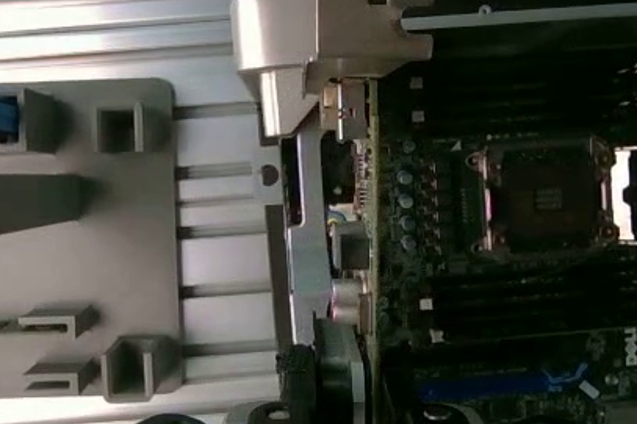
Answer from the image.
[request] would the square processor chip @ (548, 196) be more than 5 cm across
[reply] yes
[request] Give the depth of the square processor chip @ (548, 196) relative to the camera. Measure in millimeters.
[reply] 391 mm or so.
